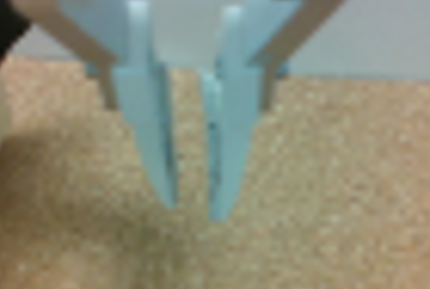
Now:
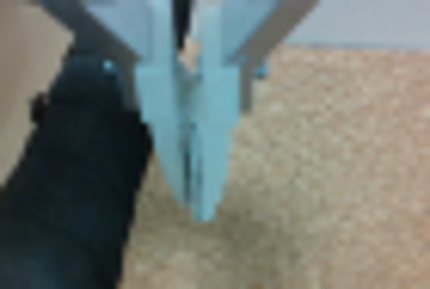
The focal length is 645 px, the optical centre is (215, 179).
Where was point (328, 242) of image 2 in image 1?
[214, 247]
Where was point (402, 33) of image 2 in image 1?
[312, 59]
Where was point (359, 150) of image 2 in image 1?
[258, 163]
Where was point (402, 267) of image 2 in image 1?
[282, 270]
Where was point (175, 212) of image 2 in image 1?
[68, 217]
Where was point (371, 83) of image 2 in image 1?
[279, 103]
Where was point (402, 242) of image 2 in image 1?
[286, 247]
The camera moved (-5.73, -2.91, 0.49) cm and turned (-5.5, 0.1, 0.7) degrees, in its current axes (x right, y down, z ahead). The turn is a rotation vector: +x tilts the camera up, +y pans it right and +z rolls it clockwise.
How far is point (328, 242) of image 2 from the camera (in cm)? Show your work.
Match in image 1: (214, 247)
Lens distortion: small
Corrected for the turn = (214, 247) rotated by (5.5, -0.1, -0.7) degrees = (213, 185)
Disparity in x = 213 - 328 = -115 px
Pixels from centre = 213 - 215 = -2 px
Depth = (focal length * move right - pixels from centre * move ahead) / disparity = (645 * (-5.73) - (-2) * 0.49) / (-115) = (-3695.85 - (-0.98)) / (-115) = -3694.87 / (-115) = 32.1 cm
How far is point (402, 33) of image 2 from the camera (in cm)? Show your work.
Match in image 1: (312, 59)
Lens distortion: small
Corrected for the turn = (312, 59) rotated by (5.5, -0.1, -0.7) degrees = (311, -8)
Disparity in x = 311 - 402 = -91 px
Pixels from centre = 311 - 215 = 96 px
Depth = (focal length * move right - pixels from centre * move ahead) / disparity = (645 * (-5.73) - 96 * 0.49) / (-91) = (-3695.85 - 47.04) / (-91) = -3742.89 / (-91) = 41.1 cm
